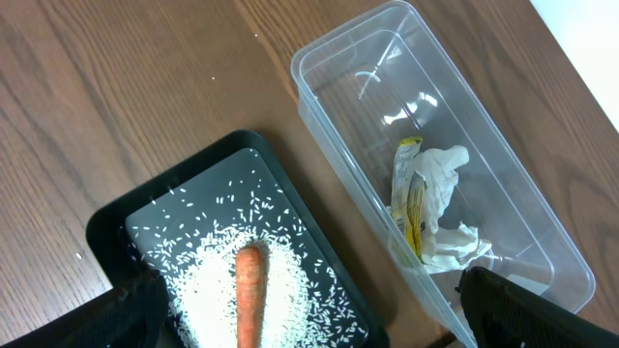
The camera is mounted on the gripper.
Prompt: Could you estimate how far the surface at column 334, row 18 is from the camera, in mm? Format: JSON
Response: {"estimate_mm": 384}

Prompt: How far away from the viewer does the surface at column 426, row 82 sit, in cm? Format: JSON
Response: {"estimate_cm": 32.3}

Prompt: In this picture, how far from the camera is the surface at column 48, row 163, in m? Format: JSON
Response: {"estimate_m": 0.324}

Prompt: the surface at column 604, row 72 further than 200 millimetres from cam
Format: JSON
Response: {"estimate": true}

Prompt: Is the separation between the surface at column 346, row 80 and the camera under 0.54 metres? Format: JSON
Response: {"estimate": true}

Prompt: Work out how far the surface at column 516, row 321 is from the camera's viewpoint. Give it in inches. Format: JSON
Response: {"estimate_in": 2.6}

